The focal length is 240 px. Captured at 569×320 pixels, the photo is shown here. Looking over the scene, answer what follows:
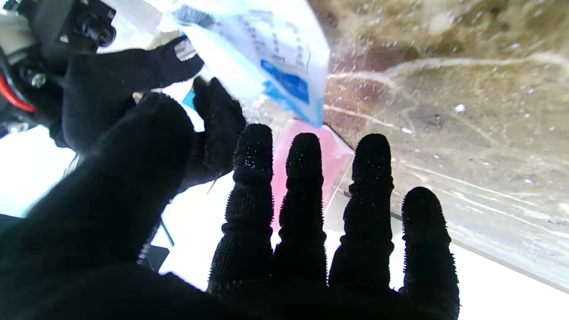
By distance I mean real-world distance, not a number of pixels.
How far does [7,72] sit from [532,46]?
25.1cm

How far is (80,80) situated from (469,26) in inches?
6.66

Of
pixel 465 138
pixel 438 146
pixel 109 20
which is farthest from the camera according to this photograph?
pixel 109 20

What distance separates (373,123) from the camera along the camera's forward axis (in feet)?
0.533

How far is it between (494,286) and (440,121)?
49.9 cm

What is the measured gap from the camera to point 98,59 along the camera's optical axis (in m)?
0.126

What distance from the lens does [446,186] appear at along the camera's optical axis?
199 mm

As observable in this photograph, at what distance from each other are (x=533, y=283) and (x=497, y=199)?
40.6 centimetres

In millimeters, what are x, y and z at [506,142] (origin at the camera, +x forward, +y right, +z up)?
(108, 98, 9)

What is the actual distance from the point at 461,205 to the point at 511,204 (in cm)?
6.2

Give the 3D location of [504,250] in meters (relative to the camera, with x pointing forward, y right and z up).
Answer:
(0.299, 0.271, -0.108)

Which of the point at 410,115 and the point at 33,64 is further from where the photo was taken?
the point at 33,64

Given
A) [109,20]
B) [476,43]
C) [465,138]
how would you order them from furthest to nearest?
[109,20]
[465,138]
[476,43]

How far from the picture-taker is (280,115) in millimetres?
268

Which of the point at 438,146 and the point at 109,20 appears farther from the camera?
the point at 109,20

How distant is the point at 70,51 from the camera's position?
0.159 metres

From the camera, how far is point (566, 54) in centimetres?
6.1

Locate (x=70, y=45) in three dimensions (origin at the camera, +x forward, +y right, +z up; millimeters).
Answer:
(158, -143, 78)

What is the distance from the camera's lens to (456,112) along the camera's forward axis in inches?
4.20

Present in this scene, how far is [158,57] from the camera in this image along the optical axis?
0.134 metres

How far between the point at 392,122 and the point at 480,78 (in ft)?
0.209

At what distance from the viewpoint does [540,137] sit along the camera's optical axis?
94 millimetres

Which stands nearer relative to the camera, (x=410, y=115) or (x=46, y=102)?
(x=410, y=115)
